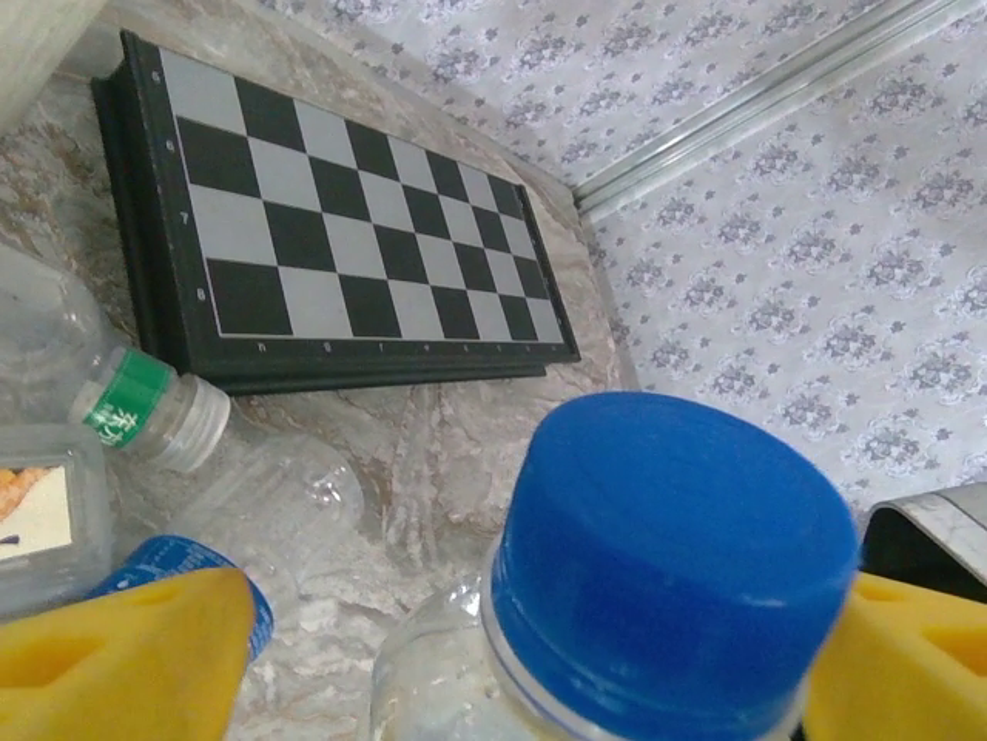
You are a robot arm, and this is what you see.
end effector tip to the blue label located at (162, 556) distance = 18.5cm
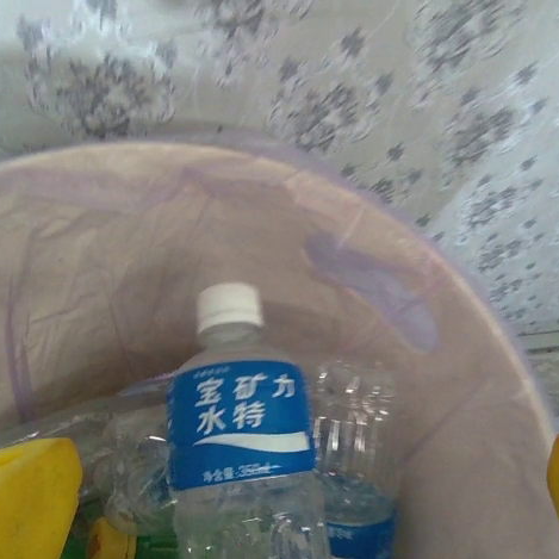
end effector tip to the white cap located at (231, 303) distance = 15.1cm
